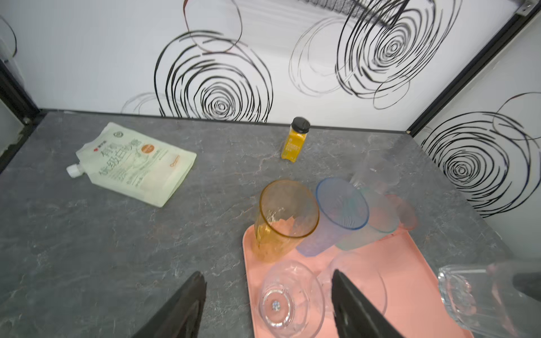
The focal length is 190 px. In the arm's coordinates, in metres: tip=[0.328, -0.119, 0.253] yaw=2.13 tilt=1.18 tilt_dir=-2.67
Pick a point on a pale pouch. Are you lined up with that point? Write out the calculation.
Pale pouch: pixel (130, 163)
Where the gripper would land if lowered straight down: (229, 323)
Offset right in the image ~ -0.228 m
Offset up in the image ~ 0.238 m
Image right, in the arm's axes = (cos(yaw), sin(yaw)) = (cos(2.13), sin(2.13)) = (-0.531, 0.848)
Image up, in the arm's axes = (-sin(yaw), cos(yaw)) = (-0.848, -0.531)
Move = offset right * image right + offset up * image up = -0.228 * (-0.531, 0.848) + 0.238 * (-0.848, -0.531) = (-0.081, -0.320) m
Goal = tip + move = (0.328, -0.119) + (-0.081, -0.320) = (0.247, -0.439) m
Length of the move = sqrt((-0.081)**2 + (-0.320)**2) = 0.330 m
Lined up (within 0.02 m)? 0.330 >= 0.02, so no
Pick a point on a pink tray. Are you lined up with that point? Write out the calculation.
Pink tray: pixel (418, 316)
Where the gripper would land if lowered straight down: (229, 323)
Offset right in the image ~ 0.336 m
Offset up in the image ~ 0.013 m
Image right, in the arm's axes = (cos(yaw), sin(yaw)) = (cos(2.13), sin(2.13)) = (-0.531, 0.848)
Image up, in the arm's axes = (-sin(yaw), cos(yaw)) = (-0.848, -0.531)
Move = offset right * image right + offset up * image up = 0.336 * (-0.531, 0.848) + 0.013 * (-0.848, -0.531) = (-0.189, 0.278) m
Goal = tip + move = (0.328, -0.119) + (-0.189, 0.278) = (0.139, 0.159) m
Length of the move = sqrt((-0.189)**2 + 0.278**2) = 0.336 m
Lined up (within 0.02 m)? 0.336 >= 0.02, so no
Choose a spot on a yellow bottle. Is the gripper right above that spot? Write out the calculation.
Yellow bottle: pixel (299, 128)
Where the gripper would land if lowered straight down: (229, 323)
Offset right in the image ~ 0.108 m
Offset up in the image ~ 0.325 m
Image right, in the arm's axes = (cos(yaw), sin(yaw)) = (cos(2.13), sin(2.13)) = (-0.531, 0.848)
Image up, in the arm's axes = (-sin(yaw), cos(yaw)) = (-0.848, -0.531)
Move = offset right * image right + offset up * image up = 0.108 * (-0.531, 0.848) + 0.325 * (-0.848, -0.531) = (-0.333, -0.081) m
Goal = tip + move = (0.328, -0.119) + (-0.333, -0.081) = (-0.005, -0.200) m
Length of the move = sqrt((-0.333)**2 + (-0.081)**2) = 0.343 m
Lined up (within 0.02 m)? 0.343 >= 0.02, so no
